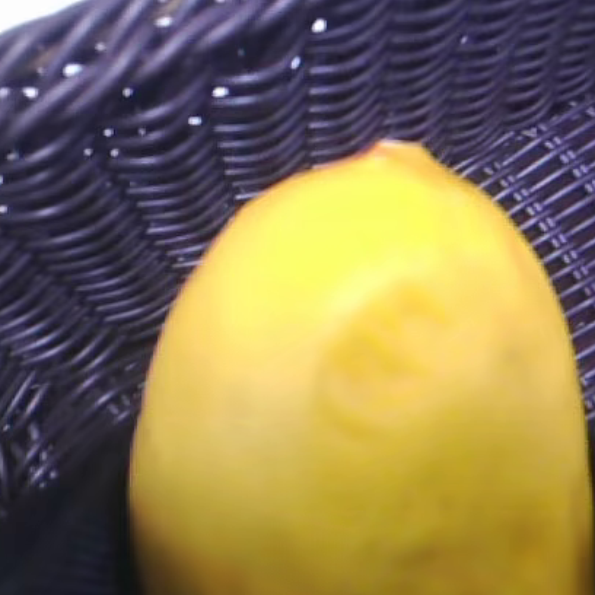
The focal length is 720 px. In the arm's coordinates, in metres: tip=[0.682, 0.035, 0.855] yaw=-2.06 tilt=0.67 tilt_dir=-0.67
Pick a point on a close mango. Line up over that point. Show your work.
Close mango: at (366, 432)
Spot straight below the gripper: (365, 465)
Error right in the picture ≈ -0.005 m
Error up in the picture ≈ 0.003 m
Picture right, in the arm's axes = (cos(yaw), sin(yaw)) = (cos(-2.06), sin(-2.06)) = (-0.470, -0.883)
Picture up, in the arm's axes = (-sin(yaw), cos(yaw)) = (0.883, -0.470)
Move = error right × picture right + error up × picture up = -0.005 × (-0.470, -0.883) + 0.003 × (0.883, -0.470) = (0.005, 0.003) m
Goal = tip + move = (0.682, 0.035) + (0.005, 0.003) = (0.687, 0.038) m
Distance to move = √(0.005² + 0.003²) = 0.006 m
Lined up before the move (within 0.02 m)? 0.006 < 0.02, so yes
